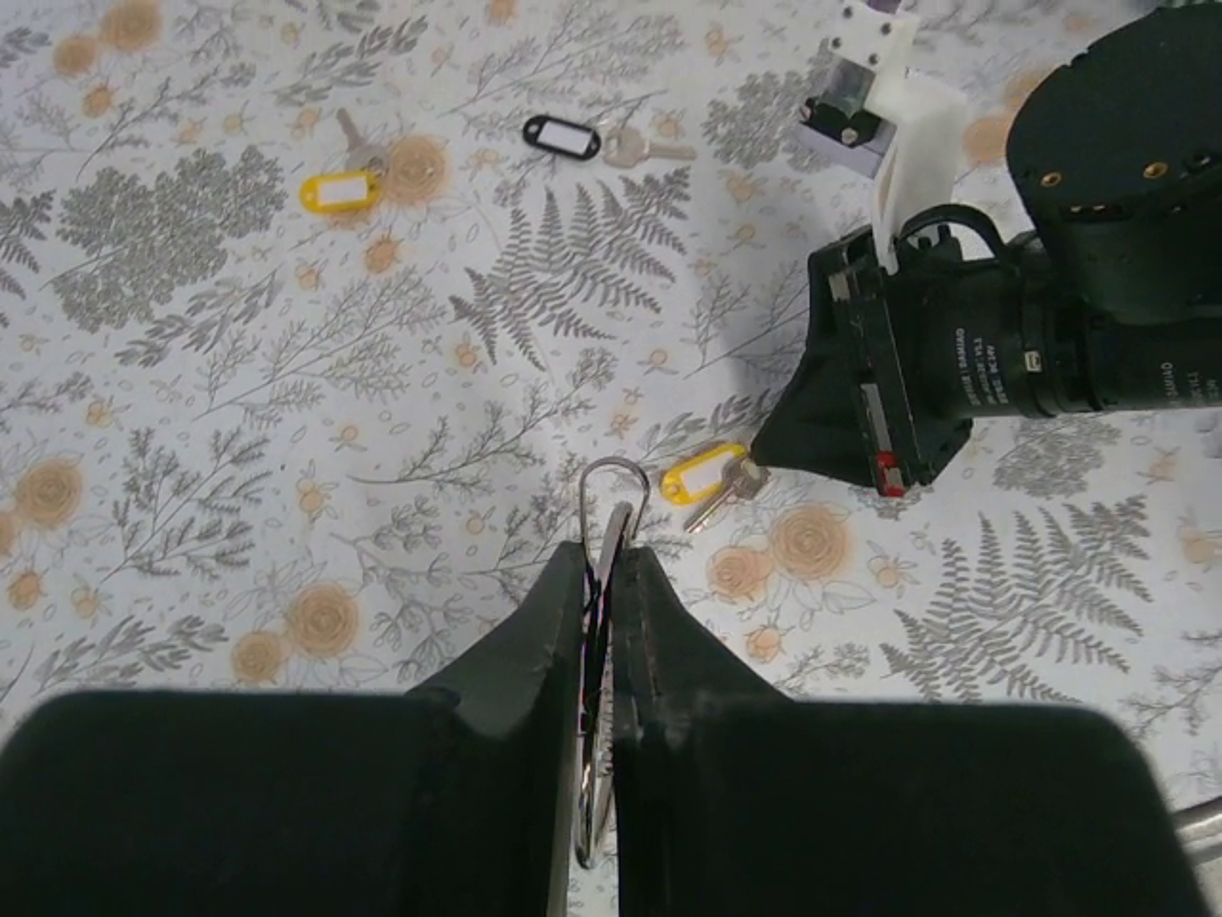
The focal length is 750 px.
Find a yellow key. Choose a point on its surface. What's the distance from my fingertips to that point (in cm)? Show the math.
Where the fingertips would meet: at (596, 561), depth ≈ 14.9 cm
Yellow key: at (337, 191), depth ≈ 43.7 cm
Forward = object depth - fingertip depth = 43.7 - 14.9 = 28.8 cm
Right of the fingertips ≈ -16.1 cm
Down from the fingertips ≈ -18.2 cm
Distance = √(forward² + right² + down²) = √(28.8² + (-16.1)² + (-18.2)²) = 37.7 cm
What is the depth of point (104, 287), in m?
0.441
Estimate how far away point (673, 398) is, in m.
0.404
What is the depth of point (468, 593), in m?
0.394
